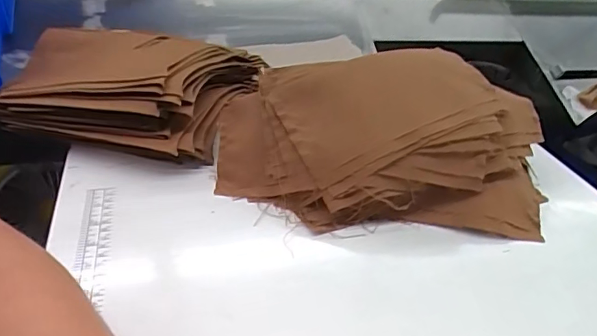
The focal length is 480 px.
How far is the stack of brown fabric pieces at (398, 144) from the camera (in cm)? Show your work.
Edge pixels: (219, 125), (543, 138)
True span ≈ 31.6 cm
Span in pixels = √((543 - 219)² + (138 - 125)²) = 324 px
Distance from the camera = focal length × true span / span in pixels = 480 × 31.6 / 324 = 46.8 cm
